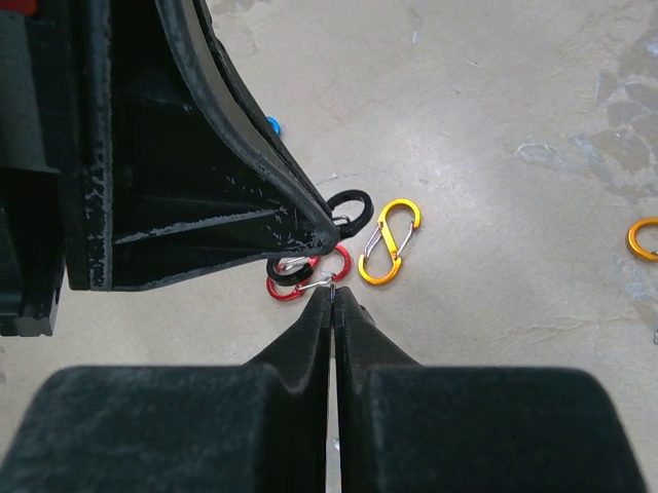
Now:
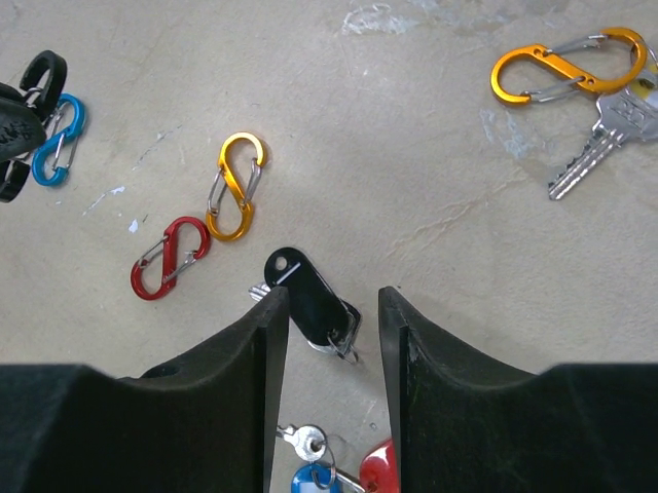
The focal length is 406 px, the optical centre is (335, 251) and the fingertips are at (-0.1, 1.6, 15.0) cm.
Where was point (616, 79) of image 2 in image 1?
out of view
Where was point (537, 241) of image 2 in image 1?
[634, 373]
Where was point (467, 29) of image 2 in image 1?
[617, 189]
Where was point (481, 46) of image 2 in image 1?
[625, 205]
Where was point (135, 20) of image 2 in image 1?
[347, 86]
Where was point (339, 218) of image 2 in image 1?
[467, 293]
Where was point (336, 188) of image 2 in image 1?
[472, 269]
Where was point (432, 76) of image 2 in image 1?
[578, 213]
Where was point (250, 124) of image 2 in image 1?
[415, 194]
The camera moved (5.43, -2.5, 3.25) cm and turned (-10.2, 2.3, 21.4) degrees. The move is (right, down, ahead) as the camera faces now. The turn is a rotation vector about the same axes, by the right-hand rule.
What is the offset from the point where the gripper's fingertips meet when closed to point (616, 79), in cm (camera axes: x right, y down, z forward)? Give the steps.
In image 1: out of view, so can't triangulate
Depth ≈ 14.1 cm
Right of the camera ≈ 9.9 cm
Down from the camera ≈ -6.1 cm
Offset = (right, down, depth) − fingertips = (9.9, -6.1, 14.1) − (-0.1, 1.6, 15.0) = (10.0, -7.7, -0.9) cm
Is that point where the fingertips would close? no
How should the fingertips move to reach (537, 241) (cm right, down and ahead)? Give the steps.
In image 1: (634, 373)
Lens distortion: small
Corrected for the turn = (634, 373) rotated by (10.2, -2.3, -21.4) degrees = (616, 189)
Disparity in x = 616 − 537 = 79 px
Pixels from centre = 616 − 335 = 281 px
Depth = (focal length × move right − pixels from centre × move ahead) ÷ disparity = (406 × 5.43 − 281 × 3.25) ÷ 79 = (2204.58 − 913.25) ÷ 79 = 1291.33 ÷ 79 = 16.3 cm
Right of the camera = (x − centre x) × depth ÷ focal length = (537 − 335) × 16.3 ÷ 406 = 8.1 cm
Down from the camera = (y − centre y) × depth ÷ focal length = (241 − 251) × 16.3 ÷ 406 = -0.4 cm
Offset = (right, down, depth) − fingertips = (8.1, -0.4, 16.3) − (-0.1, 1.6, 15.0) = (8.2, -2.0, 1.3) cm
Is that point where the fingertips would close? no
